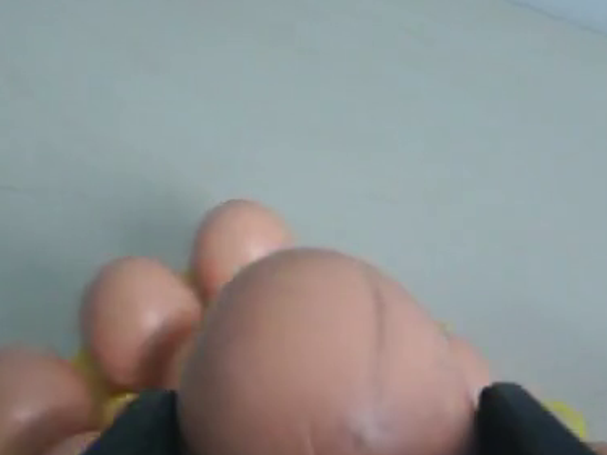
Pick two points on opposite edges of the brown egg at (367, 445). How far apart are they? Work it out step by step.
Real size: about 3.8 cm
Opposite edges: (185, 445), (475, 445)
Size in pixels = 475 - 185 = 290 px
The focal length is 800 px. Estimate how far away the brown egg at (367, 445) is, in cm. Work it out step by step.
Depth = focal length * real size / size in pixels = 800 * 3.8 / 290 = 10.5 cm
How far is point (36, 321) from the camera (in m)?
0.361
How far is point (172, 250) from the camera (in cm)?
38.9
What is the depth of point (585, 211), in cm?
39.3
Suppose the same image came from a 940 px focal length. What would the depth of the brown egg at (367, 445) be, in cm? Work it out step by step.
Depth = focal length * real size / size in pixels = 940 * 3.8 / 290 = 12.3 cm
